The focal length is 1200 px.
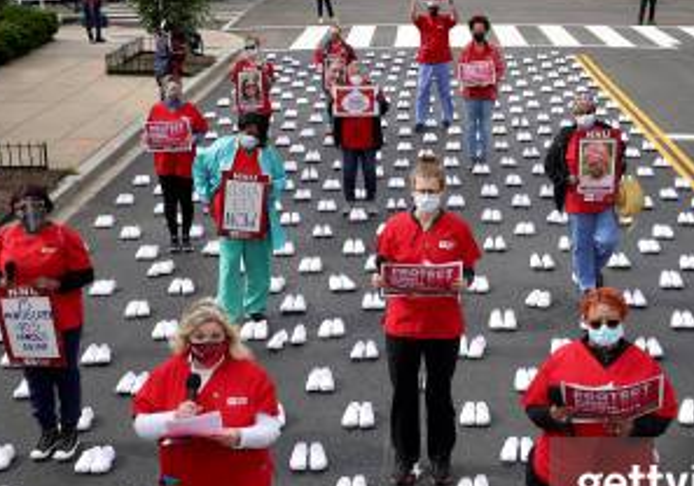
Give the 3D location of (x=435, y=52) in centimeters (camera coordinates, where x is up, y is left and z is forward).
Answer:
(285, -135, 1832)

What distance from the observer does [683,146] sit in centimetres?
1880

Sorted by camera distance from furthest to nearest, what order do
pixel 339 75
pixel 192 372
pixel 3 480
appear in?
1. pixel 339 75
2. pixel 3 480
3. pixel 192 372

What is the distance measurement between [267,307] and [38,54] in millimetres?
20139

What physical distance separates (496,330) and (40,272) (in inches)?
171

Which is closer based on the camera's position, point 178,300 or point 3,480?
point 3,480

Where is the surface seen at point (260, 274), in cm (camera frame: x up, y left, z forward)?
(-29, 77, 1080)

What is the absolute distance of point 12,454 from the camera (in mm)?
8426

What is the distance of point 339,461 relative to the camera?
829cm

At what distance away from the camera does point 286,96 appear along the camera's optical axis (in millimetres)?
23001

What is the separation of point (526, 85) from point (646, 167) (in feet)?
24.1

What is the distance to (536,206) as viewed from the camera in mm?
15039

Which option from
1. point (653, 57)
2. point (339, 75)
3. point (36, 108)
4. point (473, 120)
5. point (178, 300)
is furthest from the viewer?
point (653, 57)

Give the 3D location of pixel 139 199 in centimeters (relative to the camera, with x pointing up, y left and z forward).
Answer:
(55, 270, 1594)

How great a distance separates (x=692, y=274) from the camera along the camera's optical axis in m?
12.3

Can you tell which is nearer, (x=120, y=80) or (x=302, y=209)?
(x=302, y=209)

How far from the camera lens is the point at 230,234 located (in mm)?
10322

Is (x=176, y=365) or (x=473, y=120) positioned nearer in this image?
(x=176, y=365)

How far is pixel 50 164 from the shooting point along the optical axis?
57.6 feet

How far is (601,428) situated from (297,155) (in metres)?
12.6

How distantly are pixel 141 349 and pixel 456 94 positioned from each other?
43.9 ft

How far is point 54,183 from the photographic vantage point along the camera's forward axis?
16.2 metres

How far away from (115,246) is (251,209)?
4.01 m
